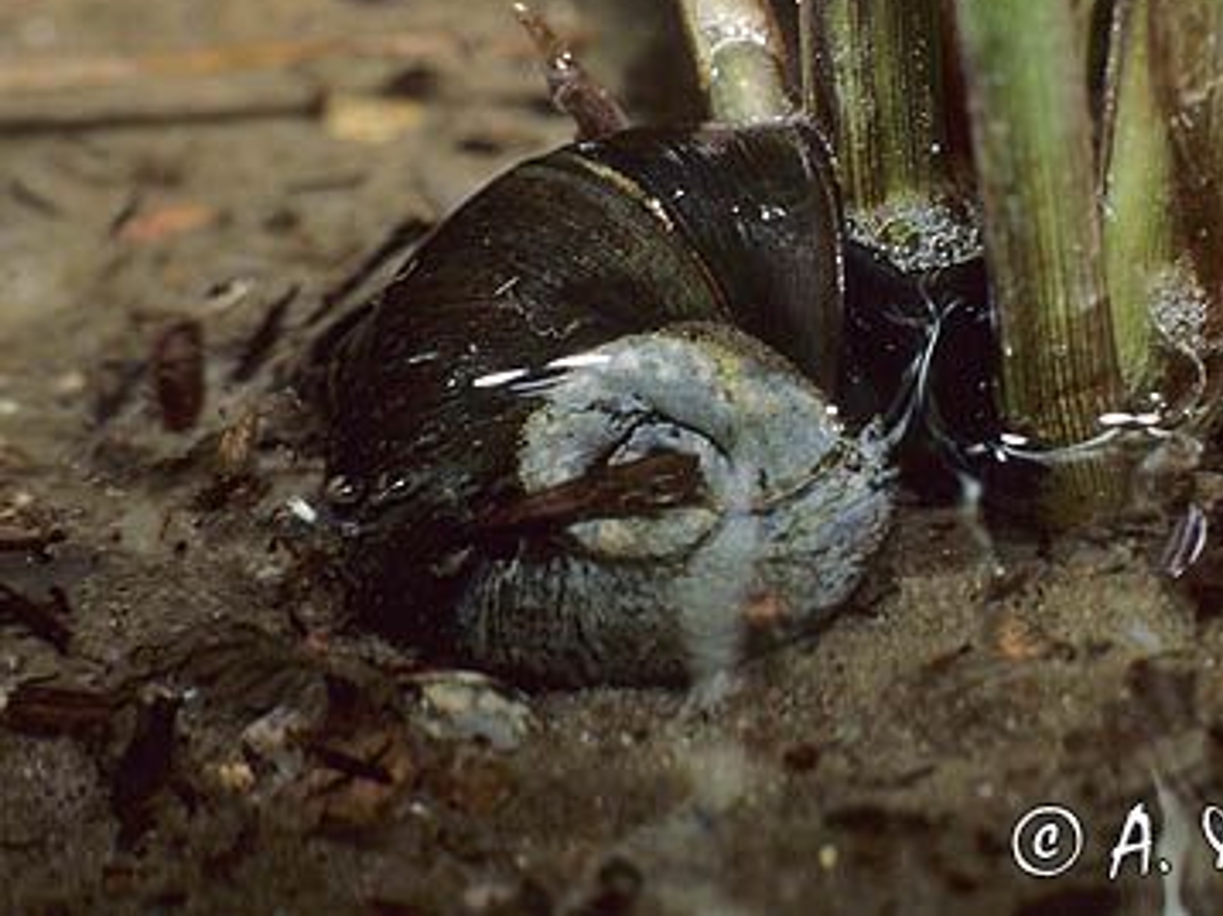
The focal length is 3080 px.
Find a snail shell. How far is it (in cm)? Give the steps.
Position in the image: (613, 411)
Endpoints: (435, 644), (818, 145)
Apparent span = sqrt((818 - 435)^2 + (644 - 145)^2) = 629 px
Physical span ≈ 3.0 cm
Distance from the camera = focal length * physical span / apparent span = 3080 * 3.0 / 629 = 14.7 cm
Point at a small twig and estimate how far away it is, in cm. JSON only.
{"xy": [572, 80], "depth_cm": 15.6}
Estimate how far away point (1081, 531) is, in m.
0.153
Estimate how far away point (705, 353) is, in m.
0.147
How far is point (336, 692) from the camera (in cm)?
14.8
